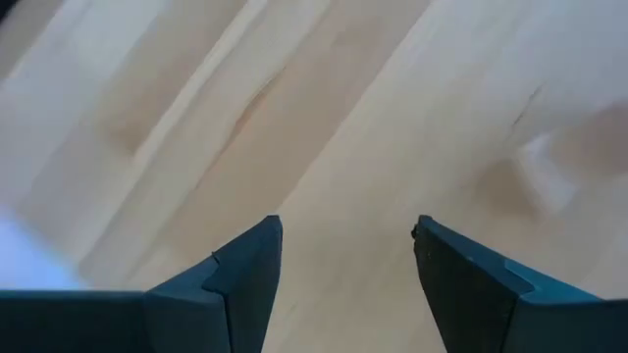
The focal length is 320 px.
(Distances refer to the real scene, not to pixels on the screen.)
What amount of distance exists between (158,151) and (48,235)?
0.276 ft

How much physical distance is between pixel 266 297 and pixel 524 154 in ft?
0.48

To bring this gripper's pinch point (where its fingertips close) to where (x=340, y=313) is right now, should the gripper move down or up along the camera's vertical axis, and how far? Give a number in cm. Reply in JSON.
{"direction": "down", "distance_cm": 4.9}

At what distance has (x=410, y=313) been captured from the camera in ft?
0.52

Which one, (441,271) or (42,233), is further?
(42,233)

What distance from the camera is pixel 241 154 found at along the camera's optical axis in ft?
0.59

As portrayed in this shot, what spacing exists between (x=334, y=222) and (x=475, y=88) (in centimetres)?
10.5

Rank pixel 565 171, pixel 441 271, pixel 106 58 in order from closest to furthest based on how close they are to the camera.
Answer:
1. pixel 441 271
2. pixel 565 171
3. pixel 106 58

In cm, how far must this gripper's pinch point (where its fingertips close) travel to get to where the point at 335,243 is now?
6.0

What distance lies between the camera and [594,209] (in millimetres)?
154

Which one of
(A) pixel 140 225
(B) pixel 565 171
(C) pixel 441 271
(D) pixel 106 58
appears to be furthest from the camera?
(D) pixel 106 58

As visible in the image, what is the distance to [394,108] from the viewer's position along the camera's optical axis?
0.17 m

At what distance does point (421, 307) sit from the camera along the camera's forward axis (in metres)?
0.16

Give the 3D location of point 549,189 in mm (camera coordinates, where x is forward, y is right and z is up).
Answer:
(158, 117, -5)

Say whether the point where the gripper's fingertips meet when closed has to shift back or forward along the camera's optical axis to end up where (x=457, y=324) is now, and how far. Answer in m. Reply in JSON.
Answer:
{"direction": "back", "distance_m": 0.032}

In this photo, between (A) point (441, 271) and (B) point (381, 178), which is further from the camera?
(B) point (381, 178)

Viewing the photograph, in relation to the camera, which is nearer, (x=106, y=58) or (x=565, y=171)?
(x=565, y=171)

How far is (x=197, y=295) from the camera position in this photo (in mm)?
58

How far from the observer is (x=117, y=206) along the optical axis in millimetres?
187

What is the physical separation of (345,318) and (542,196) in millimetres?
116

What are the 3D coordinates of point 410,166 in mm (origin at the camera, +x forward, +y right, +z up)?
(168, 50, 7)

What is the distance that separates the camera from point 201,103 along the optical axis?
0.19 m

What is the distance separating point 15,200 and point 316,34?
0.21 metres

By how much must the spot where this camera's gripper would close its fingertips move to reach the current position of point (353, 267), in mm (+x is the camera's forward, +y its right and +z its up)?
(55, 9, -26)

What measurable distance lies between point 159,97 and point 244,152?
0.220 feet

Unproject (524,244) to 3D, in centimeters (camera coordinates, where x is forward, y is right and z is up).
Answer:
(15.6, 10.3, -3.2)

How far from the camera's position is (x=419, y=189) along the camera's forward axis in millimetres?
166
